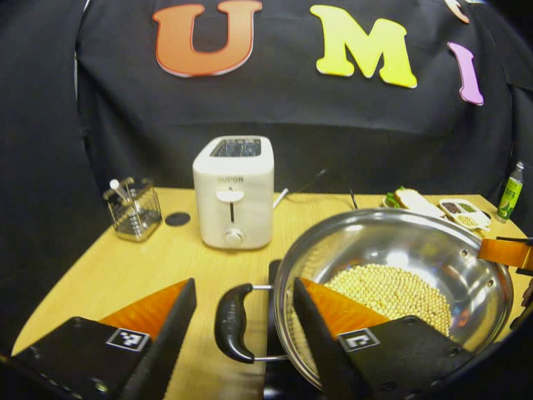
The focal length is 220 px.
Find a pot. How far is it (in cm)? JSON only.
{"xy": [400, 238], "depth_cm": 23.1}
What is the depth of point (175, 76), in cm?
49.5
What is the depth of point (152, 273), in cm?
28.5
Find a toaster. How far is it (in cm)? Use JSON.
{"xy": [234, 161], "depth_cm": 30.7}
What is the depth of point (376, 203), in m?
0.49
